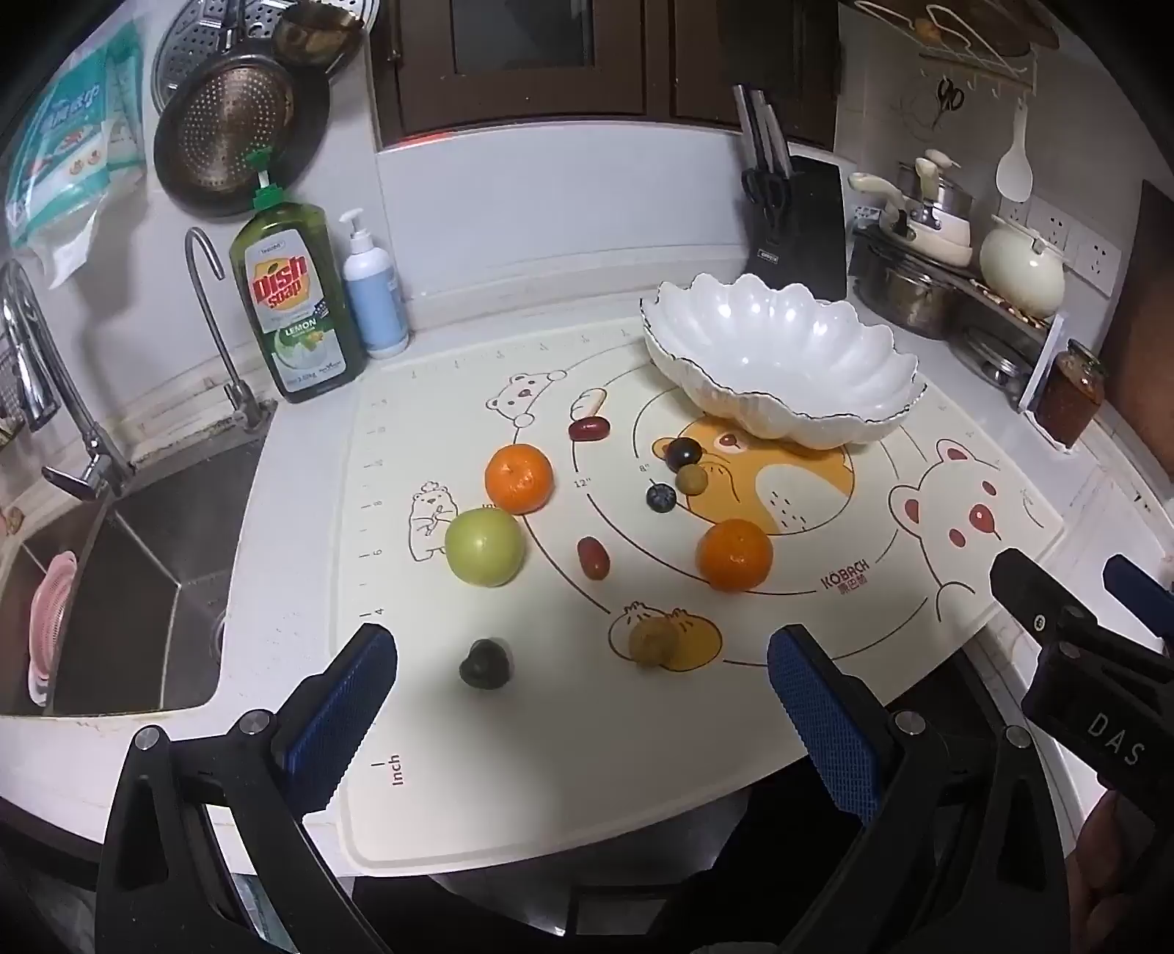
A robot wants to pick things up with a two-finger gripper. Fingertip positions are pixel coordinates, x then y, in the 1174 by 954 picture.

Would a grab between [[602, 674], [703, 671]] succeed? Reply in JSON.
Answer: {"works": false, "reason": "slips"}

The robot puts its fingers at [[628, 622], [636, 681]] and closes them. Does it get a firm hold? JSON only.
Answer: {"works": true}

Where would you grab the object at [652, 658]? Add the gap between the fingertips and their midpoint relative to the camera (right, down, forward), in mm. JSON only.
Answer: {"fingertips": [[610, 639], [692, 658]], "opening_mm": 48, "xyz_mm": [39, 85, 243]}

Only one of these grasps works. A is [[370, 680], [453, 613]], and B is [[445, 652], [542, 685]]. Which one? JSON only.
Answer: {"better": "B", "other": "misses"}

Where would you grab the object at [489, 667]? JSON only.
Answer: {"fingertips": [[459, 658], [525, 687]]}

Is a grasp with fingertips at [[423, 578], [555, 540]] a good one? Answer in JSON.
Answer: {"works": true}

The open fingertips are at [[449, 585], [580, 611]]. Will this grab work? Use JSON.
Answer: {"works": false, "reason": "slips"}

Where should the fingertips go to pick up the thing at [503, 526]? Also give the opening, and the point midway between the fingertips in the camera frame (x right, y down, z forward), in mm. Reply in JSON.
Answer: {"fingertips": [[437, 569], [541, 547]], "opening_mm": 67, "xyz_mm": [-58, 37, 275]}

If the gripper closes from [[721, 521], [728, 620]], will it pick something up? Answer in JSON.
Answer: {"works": true}

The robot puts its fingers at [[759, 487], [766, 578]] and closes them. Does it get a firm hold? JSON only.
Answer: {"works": false, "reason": "finger_hits_object"}

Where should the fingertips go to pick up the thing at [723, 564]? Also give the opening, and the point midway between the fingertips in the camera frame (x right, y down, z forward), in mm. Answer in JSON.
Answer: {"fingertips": [[672, 572], [785, 563]], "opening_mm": 78, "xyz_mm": [95, 44, 273]}

